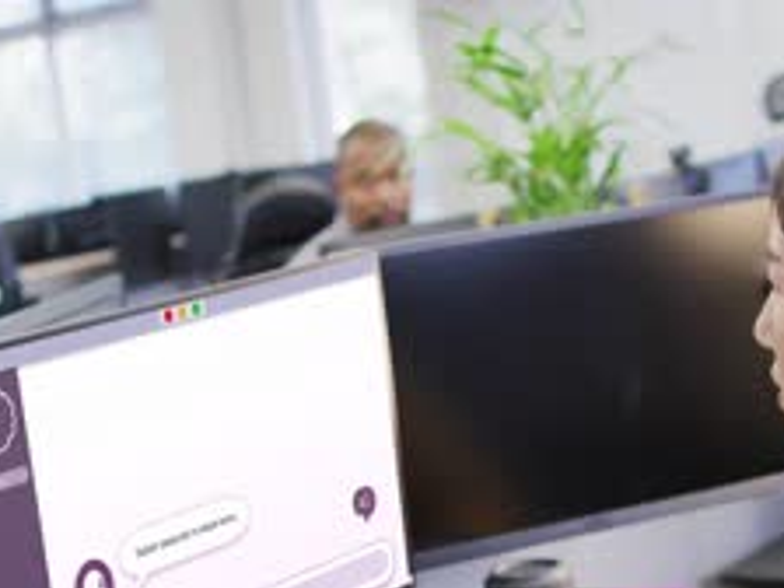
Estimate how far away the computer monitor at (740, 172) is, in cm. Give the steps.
Edges: (704, 169), (770, 169)
Physical span: about 16.8 cm
Span in pixels = 770 - 704 = 66 px
Focal length: about 1970 px
Distance = focal length * physical span / span in pixels = 1970 * 16.8 / 66 = 501.5 cm
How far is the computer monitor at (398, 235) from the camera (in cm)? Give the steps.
Edges: (320, 249), (478, 219)
Physical span: about 30.9 cm
Span in pixels = sqrt((478 - 320)^2 + (249 - 219)^2) = 161 px
Distance = focal length * physical span / span in pixels = 1970 * 30.9 / 161 = 378.1 cm
